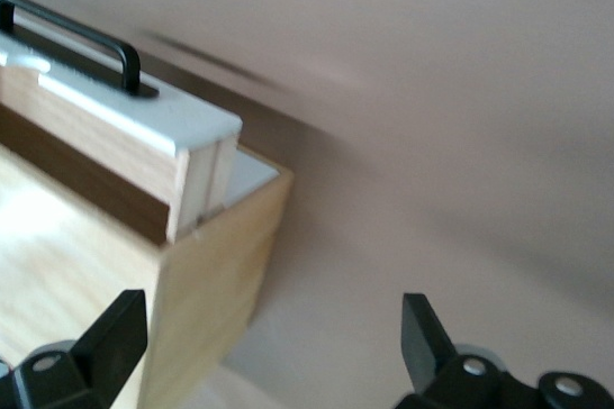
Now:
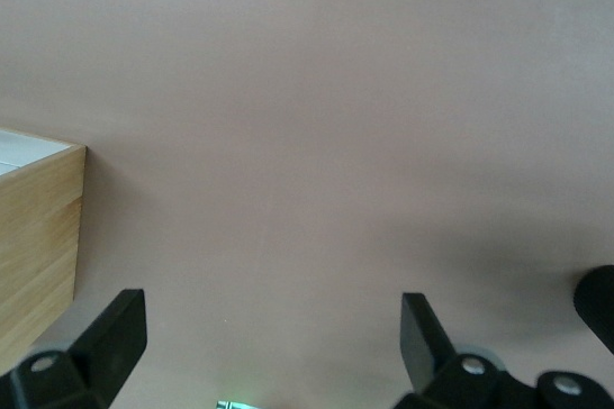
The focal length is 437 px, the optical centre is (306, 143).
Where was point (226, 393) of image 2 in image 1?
out of view
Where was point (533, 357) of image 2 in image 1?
out of view
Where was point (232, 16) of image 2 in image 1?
[551, 38]
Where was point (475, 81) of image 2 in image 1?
out of view
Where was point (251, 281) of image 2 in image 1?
hidden
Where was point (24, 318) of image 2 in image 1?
[199, 363]
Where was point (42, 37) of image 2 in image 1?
[268, 30]
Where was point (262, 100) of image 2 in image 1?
[565, 173]
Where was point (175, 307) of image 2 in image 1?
[360, 382]
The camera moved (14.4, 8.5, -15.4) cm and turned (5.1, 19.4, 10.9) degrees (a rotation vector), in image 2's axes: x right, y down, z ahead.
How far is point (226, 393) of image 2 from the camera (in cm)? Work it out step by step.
Same point in image 1: out of view, so can't triangulate
Estimated depth ≈ 67.0 cm
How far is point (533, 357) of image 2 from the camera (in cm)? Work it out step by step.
Same point in image 1: out of view, so can't triangulate
Estimated depth ≈ 61.2 cm
